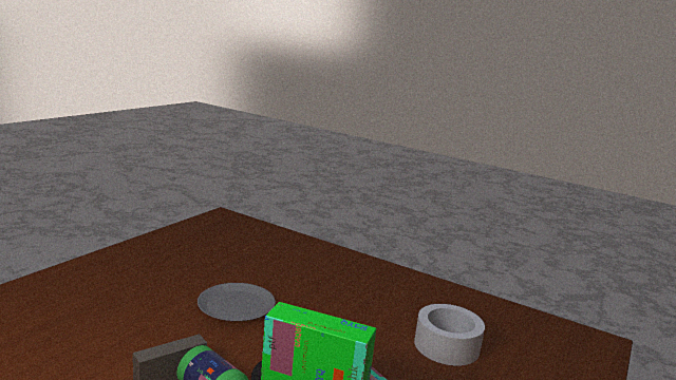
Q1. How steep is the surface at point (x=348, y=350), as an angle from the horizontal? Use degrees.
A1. 90°.

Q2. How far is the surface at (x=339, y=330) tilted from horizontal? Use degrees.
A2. 2°.

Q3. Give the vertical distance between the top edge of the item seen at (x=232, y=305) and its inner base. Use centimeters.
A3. 0.8 centimetres.

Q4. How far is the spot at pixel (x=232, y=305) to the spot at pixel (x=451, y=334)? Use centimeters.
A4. 37.2 centimetres.

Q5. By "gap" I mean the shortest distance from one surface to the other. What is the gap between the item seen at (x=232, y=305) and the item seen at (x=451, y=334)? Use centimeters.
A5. 24.3 centimetres.

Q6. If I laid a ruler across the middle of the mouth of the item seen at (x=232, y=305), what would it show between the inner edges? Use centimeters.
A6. 12.8 centimetres.

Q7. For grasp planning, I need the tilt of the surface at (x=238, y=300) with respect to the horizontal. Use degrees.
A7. 0°.

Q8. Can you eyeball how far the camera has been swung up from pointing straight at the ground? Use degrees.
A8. 72°.

